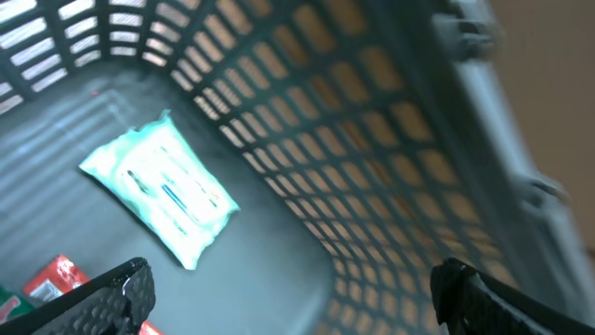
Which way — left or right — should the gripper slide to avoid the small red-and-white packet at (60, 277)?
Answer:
right
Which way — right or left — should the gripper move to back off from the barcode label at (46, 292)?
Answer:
right
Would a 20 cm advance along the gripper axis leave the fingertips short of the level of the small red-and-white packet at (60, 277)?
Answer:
nope
